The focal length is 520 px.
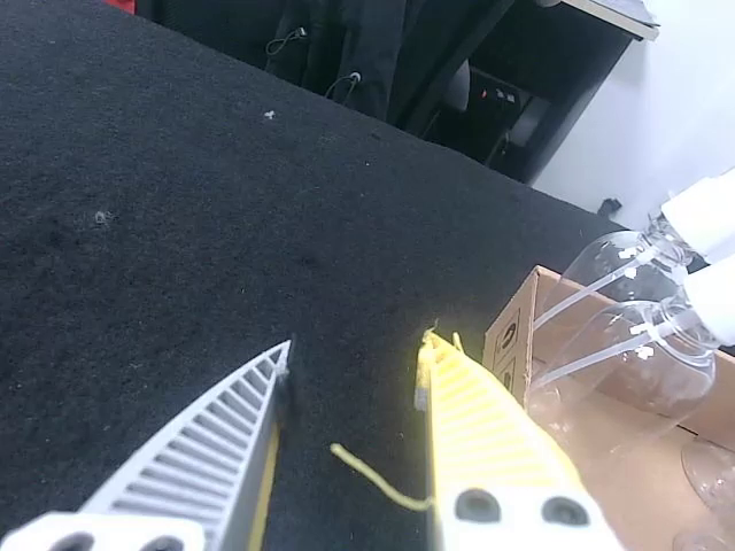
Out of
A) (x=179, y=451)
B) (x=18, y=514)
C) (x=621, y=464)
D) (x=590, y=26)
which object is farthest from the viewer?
(x=590, y=26)

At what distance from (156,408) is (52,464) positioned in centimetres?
3.6

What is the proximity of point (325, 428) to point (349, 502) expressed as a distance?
29mm

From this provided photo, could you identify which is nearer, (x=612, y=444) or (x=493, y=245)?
(x=612, y=444)

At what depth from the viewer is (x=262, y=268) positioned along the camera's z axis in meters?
0.254

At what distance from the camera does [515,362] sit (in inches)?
8.23

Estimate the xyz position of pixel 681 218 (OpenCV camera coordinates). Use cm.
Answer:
(10.7, -1.6, 17.2)

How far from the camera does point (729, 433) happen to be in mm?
262

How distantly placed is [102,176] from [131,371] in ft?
0.367

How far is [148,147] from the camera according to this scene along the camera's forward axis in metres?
0.285

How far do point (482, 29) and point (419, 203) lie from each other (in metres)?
0.329

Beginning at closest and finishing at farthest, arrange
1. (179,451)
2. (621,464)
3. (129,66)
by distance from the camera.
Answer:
(179,451)
(621,464)
(129,66)

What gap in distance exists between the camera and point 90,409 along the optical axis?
0.603ft

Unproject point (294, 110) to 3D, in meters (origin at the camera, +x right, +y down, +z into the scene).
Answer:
(-0.041, -0.108, 0.358)

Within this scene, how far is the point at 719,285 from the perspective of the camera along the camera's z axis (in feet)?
0.492

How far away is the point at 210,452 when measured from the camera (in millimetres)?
86

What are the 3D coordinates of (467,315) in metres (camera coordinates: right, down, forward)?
(0.061, 0.025, 0.280)

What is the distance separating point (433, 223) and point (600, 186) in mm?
1239

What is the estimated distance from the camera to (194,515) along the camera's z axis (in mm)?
74

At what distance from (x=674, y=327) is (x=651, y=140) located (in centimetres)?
131.9

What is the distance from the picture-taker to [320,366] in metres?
0.227

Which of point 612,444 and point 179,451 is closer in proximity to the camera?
point 179,451

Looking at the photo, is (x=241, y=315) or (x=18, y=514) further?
(x=241, y=315)
